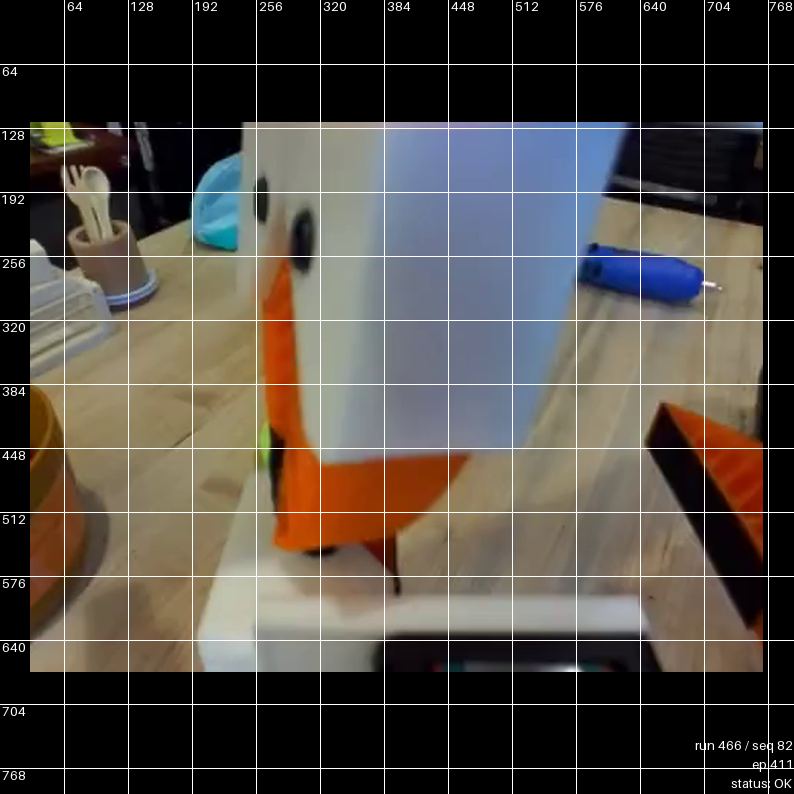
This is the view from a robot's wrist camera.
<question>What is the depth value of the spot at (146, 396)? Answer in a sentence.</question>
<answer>Its depth is about 456 millimeters.</answer>
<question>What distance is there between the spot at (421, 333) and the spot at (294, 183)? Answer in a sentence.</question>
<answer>That's roughly 43 millimeters.</answer>
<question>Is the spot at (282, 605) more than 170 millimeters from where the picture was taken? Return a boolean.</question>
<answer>False</answer>
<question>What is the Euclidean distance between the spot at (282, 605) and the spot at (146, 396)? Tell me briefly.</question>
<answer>Close to 403 millimeters.</answer>
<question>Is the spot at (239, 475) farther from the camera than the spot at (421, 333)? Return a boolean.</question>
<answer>True</answer>
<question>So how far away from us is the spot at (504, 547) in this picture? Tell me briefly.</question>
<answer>Roughly 351 millimeters from the viewpoint.</answer>
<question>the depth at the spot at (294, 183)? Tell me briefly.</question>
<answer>102 millimeters or so.</answer>
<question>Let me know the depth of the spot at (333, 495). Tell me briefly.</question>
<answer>Maybe 109 millimeters.</answer>
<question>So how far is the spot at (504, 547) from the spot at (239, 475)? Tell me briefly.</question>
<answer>Close to 187 millimeters.</answer>
